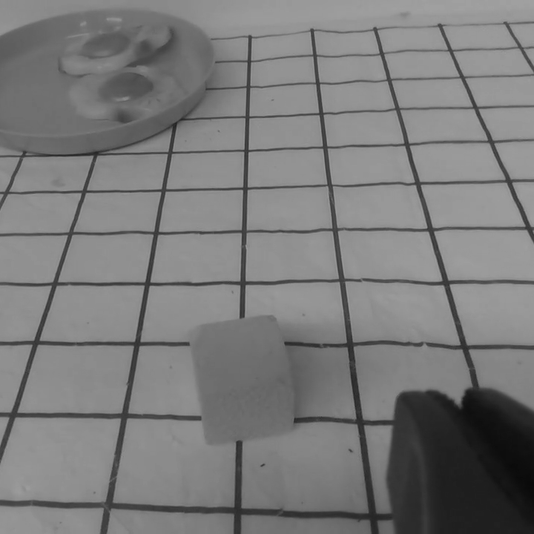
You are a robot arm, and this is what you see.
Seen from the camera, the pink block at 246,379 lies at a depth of 25cm.
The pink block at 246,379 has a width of 4cm.
